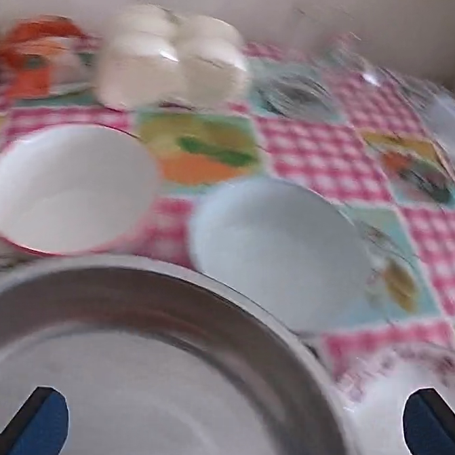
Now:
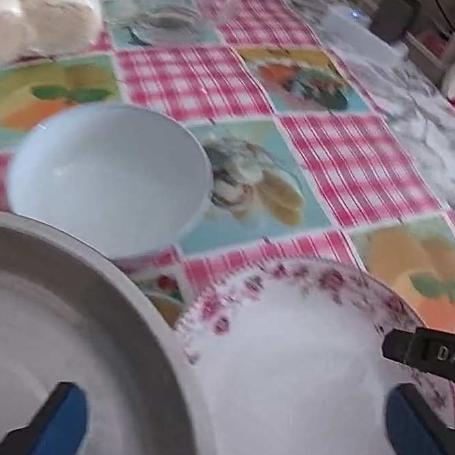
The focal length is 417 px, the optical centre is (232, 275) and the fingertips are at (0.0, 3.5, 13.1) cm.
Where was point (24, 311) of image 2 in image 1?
[198, 366]
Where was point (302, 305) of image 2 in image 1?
[418, 384]
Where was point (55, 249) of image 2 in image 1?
[243, 315]
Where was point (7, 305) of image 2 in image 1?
[179, 358]
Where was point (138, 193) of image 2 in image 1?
[297, 267]
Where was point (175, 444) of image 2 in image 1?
out of view
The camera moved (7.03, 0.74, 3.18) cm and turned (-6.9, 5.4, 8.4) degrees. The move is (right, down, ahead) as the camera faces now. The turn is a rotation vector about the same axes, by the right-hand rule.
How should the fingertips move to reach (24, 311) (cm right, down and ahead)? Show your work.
In image 1: (198, 366)
Lens distortion: too large to triangulate
Depth by eye ≈ 18.9 cm
Right of the camera ≈ -10.4 cm
Down from the camera ≈ 1.8 cm
From the fingertips = (right, down, depth) − fingertips = (-10.4, 1.8, 18.9) − (0.0, 3.5, 13.1) = (-10.4, -1.7, 5.8) cm
Between the fingers? no
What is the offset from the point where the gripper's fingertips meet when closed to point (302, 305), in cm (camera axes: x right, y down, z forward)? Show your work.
In image 1: (418, 384)
Lens distortion: too large to triangulate
Depth by eye ≈ 25.6 cm
Right of the camera = (x − centre x) × depth ÷ focal length = (302 − 232) × 25.6 ÷ 417 = 4.3 cm
Down from the camera = (y − centre y) × depth ÷ focal length = (305 − 275) × 25.6 ÷ 417 = 1.8 cm
From the fingertips = (right, down, depth) − fingertips = (4.3, 1.8, 25.6) − (0.0, 3.5, 13.1) = (4.3, -1.7, 12.5) cm
Between the fingers? no
